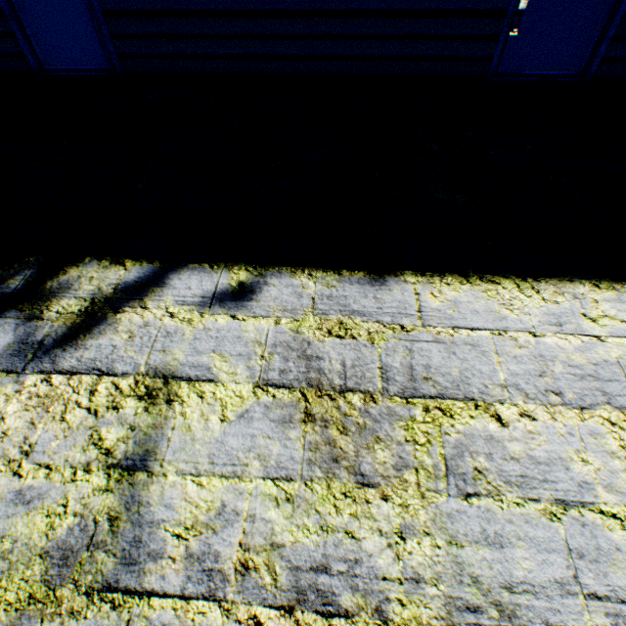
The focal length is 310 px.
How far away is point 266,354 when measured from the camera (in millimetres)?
1561

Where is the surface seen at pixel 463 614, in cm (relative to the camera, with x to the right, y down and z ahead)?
(49, 98, 102)

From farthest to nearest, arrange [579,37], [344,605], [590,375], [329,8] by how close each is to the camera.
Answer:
[579,37] → [329,8] → [590,375] → [344,605]

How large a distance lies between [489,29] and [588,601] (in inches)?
168

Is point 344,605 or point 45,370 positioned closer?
point 344,605

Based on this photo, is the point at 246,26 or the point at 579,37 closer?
the point at 246,26

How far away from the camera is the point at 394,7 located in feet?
9.77

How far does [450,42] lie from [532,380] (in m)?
3.45

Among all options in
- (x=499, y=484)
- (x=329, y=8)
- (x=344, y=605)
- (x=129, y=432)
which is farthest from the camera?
(x=329, y=8)

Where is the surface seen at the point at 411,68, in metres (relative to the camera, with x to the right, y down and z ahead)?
(1.03, -2.56, 3.29)

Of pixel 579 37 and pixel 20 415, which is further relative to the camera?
pixel 579 37

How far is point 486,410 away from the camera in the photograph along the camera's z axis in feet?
4.55

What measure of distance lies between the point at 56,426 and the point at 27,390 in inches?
10.6

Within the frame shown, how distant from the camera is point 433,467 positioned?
1264mm

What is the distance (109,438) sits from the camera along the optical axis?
53.0 inches

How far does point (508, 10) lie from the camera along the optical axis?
293 centimetres

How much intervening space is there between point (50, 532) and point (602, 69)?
5.48 meters

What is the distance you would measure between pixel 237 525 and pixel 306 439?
1.30ft

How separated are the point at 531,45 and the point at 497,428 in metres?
10.2

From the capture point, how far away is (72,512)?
1.20m

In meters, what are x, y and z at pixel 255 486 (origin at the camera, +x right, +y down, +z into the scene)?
(-0.23, 0.69, 1.24)

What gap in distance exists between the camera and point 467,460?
128 centimetres

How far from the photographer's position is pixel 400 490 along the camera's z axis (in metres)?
1.22
